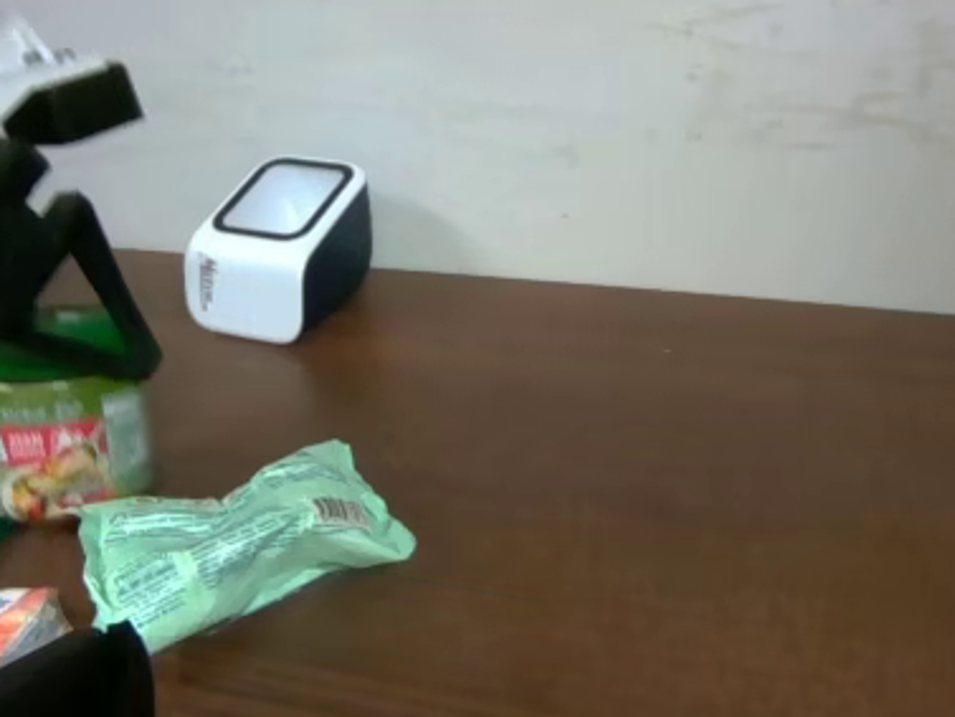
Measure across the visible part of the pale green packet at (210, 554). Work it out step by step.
Real size: about 11.4 cm
Opposite edges: (87, 587), (386, 508)
Size in pixels = sqrt((386 - 87)^2 + (587 - 508)^2) = 309 px
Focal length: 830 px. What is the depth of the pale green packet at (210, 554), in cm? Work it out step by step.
Depth = focal length * real size / size in pixels = 830 * 11.4 / 309 = 30.6 cm
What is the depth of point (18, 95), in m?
0.319
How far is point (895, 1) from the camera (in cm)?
51.4
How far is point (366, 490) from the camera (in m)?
0.354
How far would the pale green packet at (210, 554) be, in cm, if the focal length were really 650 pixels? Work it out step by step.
Depth = focal length * real size / size in pixels = 650 * 11.4 / 309 = 24.0 cm
